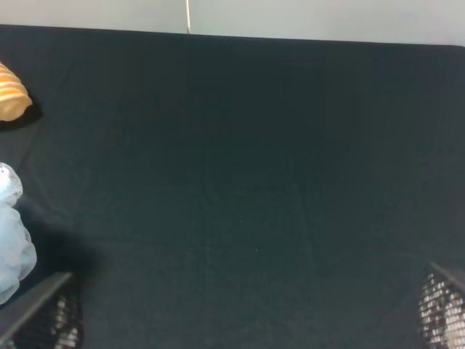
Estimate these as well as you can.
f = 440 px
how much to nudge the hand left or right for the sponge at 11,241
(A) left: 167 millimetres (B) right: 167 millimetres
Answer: A
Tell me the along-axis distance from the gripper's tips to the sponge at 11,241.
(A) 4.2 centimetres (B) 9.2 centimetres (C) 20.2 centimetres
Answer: C
